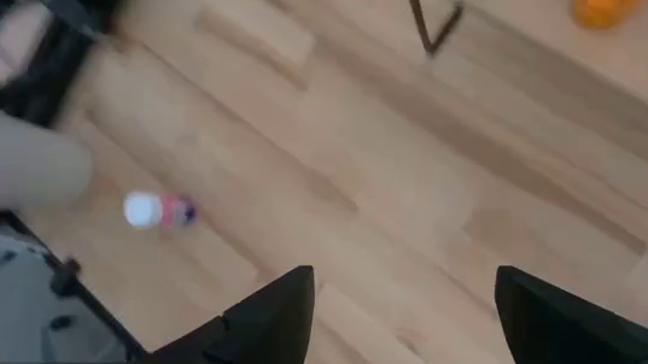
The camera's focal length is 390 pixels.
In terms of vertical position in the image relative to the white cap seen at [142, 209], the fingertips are further down.
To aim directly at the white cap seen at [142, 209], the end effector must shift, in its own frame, down.
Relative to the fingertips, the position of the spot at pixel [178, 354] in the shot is lower.
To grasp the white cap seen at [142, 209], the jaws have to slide left.
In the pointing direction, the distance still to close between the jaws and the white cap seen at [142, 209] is 31.6 cm.
